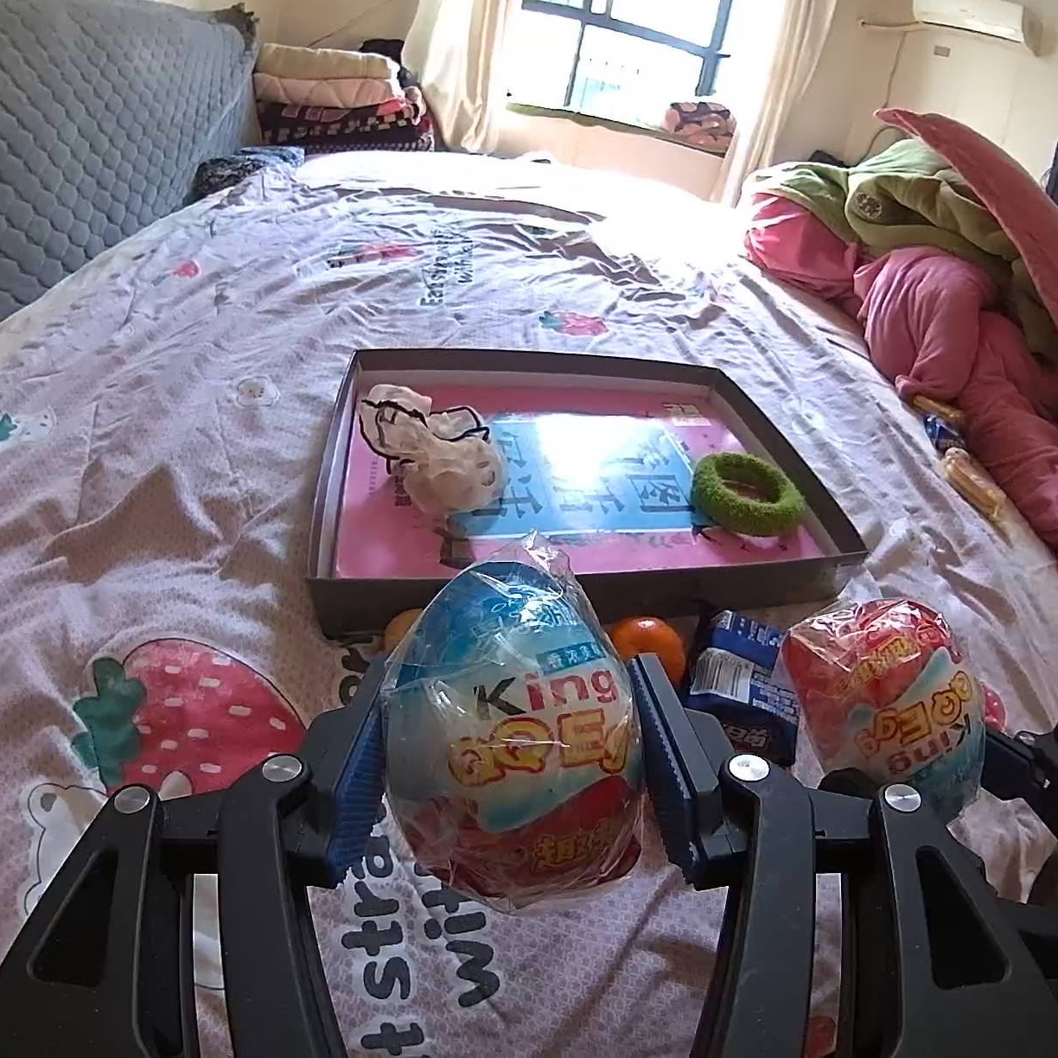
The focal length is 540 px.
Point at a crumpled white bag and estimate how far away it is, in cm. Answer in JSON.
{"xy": [436, 453], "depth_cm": 24.4}
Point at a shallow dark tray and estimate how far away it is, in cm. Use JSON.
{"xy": [689, 586], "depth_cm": 24.7}
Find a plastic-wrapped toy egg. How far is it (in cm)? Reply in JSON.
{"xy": [522, 765], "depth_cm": 7.9}
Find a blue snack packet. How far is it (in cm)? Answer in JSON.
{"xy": [742, 683], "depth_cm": 21.3}
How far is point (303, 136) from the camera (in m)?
1.352
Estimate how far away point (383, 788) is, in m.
0.094
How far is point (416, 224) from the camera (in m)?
0.671
